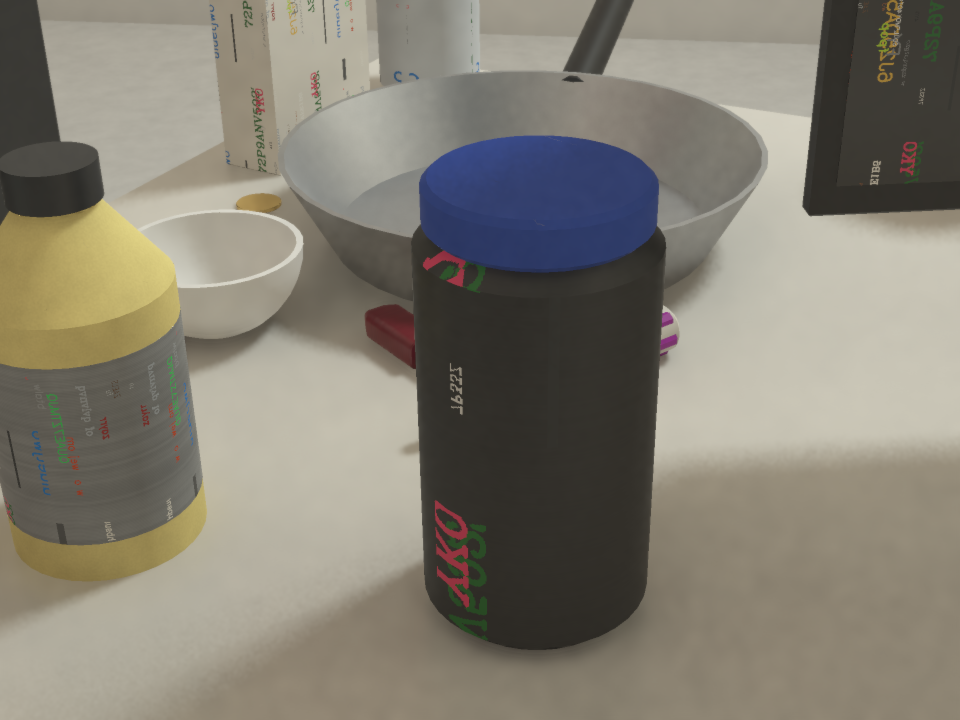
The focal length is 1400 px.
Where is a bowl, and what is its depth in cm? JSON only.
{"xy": [226, 259], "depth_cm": 64.8}
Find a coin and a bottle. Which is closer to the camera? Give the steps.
Coin: at (259, 202), depth ≈ 74.1 cm
Bottle: at (90, 378), depth ≈ 42.9 cm
Depths: 42.9 < 74.1
Closer: bottle
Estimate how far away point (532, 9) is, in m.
4.126
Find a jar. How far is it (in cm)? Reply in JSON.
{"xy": [537, 385], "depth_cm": 37.9}
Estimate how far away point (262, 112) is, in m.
0.765
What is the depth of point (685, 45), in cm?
405.8
